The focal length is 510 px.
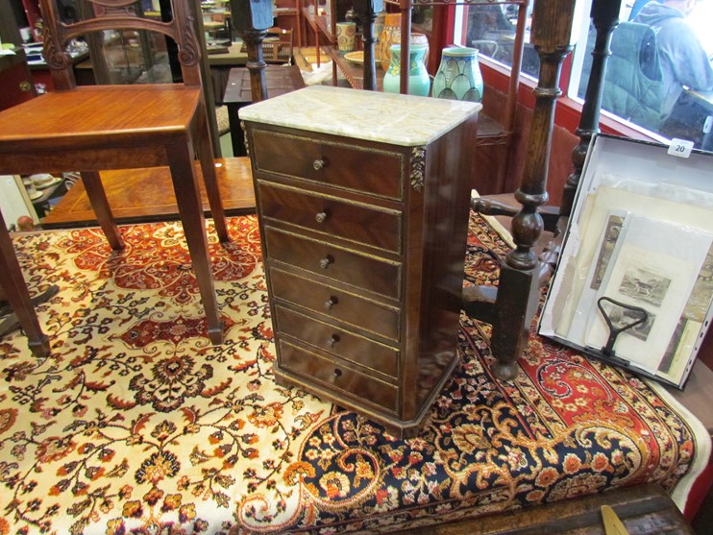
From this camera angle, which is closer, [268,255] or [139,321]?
[268,255]

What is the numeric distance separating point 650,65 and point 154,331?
157 cm

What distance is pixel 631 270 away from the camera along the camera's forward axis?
114 cm

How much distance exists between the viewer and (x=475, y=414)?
1.11 meters

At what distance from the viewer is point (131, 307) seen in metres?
1.52

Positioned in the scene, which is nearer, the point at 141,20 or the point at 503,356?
the point at 503,356

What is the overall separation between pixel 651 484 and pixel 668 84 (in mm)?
1021

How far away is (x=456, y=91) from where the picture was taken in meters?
1.65

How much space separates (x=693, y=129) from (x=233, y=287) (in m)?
1.34

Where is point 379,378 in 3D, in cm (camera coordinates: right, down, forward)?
(5, 22, 103)

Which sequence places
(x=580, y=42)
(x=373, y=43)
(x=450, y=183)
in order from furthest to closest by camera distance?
(x=580, y=42) > (x=373, y=43) > (x=450, y=183)

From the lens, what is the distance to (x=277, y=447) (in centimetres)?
104

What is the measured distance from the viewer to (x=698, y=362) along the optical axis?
4.02 feet

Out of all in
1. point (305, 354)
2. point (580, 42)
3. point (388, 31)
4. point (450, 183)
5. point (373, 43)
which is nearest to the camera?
point (450, 183)

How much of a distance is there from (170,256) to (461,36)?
1.68 meters

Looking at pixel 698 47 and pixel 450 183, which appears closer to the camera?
pixel 450 183

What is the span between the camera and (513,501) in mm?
1002

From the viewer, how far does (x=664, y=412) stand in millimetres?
1093

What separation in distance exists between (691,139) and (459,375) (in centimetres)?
86

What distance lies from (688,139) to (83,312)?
174 centimetres

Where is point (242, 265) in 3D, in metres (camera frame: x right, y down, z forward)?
(-0.38, -0.01, 1.71)

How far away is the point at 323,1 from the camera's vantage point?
12.7 feet

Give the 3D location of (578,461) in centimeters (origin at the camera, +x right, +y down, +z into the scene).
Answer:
(43, 38, 100)
